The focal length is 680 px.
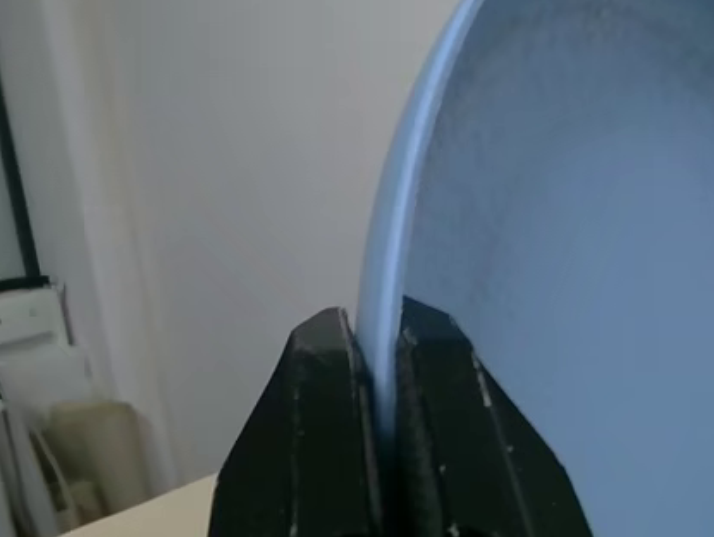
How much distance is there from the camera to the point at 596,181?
0.15m

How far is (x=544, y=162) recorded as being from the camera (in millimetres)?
137

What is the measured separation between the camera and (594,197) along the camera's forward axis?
147mm

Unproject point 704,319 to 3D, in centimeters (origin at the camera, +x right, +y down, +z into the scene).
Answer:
(8.3, 1.2, 16.9)

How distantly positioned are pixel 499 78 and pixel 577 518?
85 mm

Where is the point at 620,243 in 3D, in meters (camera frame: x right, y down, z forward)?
(0.056, -0.005, 0.151)

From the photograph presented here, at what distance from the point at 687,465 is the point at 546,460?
110 millimetres

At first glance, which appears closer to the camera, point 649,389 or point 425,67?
point 425,67

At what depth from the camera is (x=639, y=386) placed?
151mm

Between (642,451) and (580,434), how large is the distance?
23 millimetres

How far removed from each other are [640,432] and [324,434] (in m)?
0.11

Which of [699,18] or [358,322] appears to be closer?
[358,322]

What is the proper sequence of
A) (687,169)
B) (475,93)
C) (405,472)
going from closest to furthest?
(405,472) < (475,93) < (687,169)

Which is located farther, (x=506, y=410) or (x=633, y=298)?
(x=633, y=298)

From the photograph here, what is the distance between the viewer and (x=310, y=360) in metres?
0.07

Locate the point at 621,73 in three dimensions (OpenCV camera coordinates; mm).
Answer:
(57, -42, 153)

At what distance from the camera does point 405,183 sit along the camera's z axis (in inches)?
3.30

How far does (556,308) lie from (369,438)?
78 millimetres

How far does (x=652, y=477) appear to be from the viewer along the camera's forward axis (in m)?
0.15

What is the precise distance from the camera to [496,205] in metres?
0.13

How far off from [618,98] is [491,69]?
4.3cm

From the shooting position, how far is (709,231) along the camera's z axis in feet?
0.57

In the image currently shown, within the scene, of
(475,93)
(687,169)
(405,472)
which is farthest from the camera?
(687,169)
